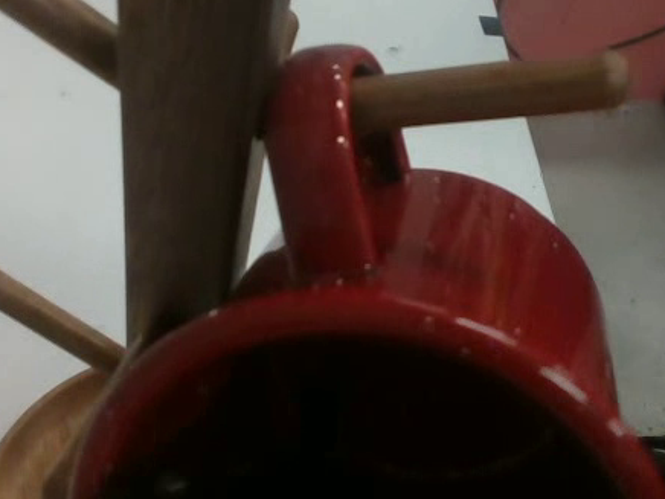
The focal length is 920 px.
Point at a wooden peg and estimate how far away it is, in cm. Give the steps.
Location: (488, 93)
Endpoints: (353, 105), (627, 78)
Size in the image = √((627 − 353)² + (105 − 78)²) = 275 px
True size ≈ 4.3 cm
Distance = focal length × true size / size in the image = 920 × 4.3 / 275 = 14.4 cm
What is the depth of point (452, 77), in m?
0.15
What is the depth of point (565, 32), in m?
1.29
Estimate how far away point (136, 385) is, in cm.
13.9
